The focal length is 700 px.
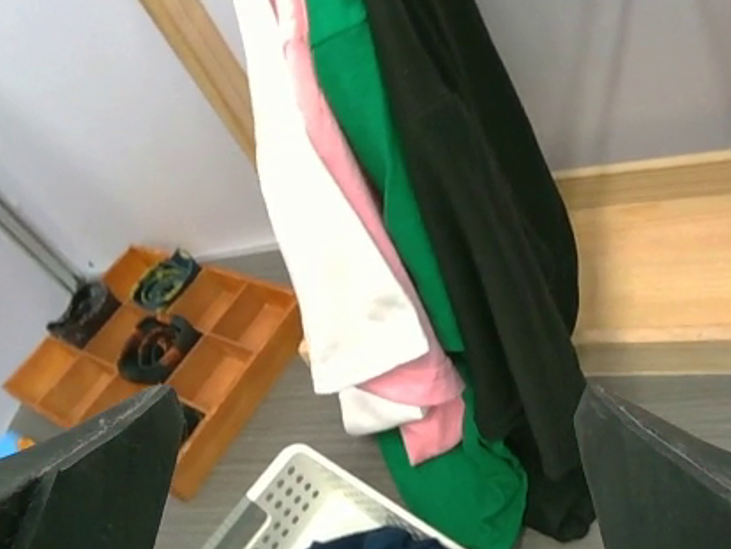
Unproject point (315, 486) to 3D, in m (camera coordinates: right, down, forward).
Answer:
(-0.047, 0.197, 0.635)

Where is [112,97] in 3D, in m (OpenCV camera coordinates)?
(-0.299, -0.208, 0.841)

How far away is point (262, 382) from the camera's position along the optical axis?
0.77m

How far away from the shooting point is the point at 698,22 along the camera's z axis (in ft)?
2.12

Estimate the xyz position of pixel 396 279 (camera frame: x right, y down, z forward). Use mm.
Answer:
(15, 3, 331)

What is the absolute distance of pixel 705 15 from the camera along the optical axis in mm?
640

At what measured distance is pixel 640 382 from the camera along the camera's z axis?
0.62 m

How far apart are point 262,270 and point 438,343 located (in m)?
0.60

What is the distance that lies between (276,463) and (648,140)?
51.6cm

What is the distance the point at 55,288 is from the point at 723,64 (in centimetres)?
96.0

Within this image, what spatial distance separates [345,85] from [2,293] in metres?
0.88

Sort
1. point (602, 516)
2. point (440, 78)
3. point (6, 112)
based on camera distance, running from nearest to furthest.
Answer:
point (602, 516)
point (440, 78)
point (6, 112)

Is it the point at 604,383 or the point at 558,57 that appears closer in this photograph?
the point at 604,383

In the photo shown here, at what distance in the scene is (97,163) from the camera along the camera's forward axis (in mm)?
924

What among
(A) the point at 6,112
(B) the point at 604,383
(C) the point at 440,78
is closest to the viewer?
(C) the point at 440,78

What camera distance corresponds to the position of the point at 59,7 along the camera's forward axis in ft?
2.50

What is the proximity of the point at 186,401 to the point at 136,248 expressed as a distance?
32.1cm

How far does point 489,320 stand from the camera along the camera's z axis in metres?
0.34

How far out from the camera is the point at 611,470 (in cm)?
12.5

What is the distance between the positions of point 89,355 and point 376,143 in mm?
674

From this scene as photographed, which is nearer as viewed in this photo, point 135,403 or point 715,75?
point 135,403

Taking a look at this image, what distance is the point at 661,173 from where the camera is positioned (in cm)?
72.5

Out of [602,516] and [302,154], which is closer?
[602,516]
